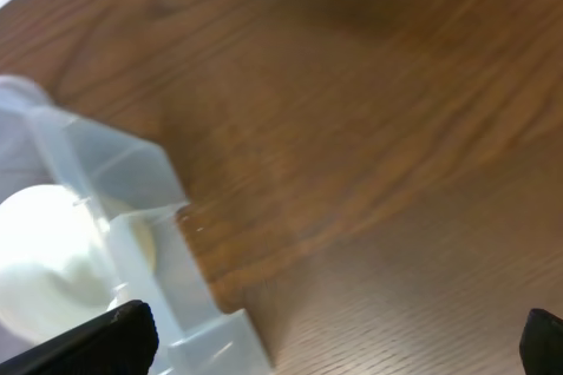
Input: Before approaching the container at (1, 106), how far must I move horizontally and vertically to be lined up?
Output: Left by 19.1 centimetres and up by 2.8 centimetres.
Input: In the direction the gripper is pointing, how far off is the container?
Output: About 14.6 centimetres.
